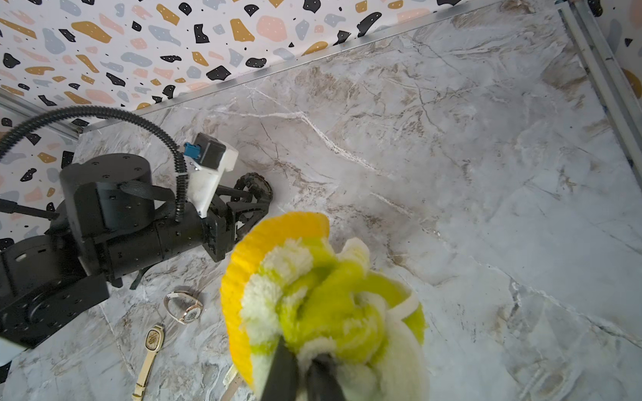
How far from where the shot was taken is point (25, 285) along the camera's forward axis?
0.201 meters

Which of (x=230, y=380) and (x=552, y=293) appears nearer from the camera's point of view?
(x=552, y=293)

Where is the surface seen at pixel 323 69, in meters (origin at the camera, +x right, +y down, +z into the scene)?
(0.004, -0.243, 0.502)

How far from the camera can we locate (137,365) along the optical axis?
44.1 cm

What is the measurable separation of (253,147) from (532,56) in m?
0.469

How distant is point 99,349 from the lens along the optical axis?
1.555 ft

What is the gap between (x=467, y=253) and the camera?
1.151 ft

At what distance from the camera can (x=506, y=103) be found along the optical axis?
38.8cm

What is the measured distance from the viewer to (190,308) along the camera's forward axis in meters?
0.413

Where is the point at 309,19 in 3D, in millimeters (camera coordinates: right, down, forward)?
(-24, -327, 485)

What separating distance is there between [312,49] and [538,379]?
595 mm

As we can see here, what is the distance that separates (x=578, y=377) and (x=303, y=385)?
36.9 cm

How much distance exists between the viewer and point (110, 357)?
46.1 cm

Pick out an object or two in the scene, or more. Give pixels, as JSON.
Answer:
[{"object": "bunched yellow-green cloth", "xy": [322, 299]}]

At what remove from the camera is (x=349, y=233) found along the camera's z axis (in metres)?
0.400

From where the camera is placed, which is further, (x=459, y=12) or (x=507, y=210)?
(x=459, y=12)

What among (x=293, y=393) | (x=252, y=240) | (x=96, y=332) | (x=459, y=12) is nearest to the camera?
(x=293, y=393)

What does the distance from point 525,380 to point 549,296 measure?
0.090 m
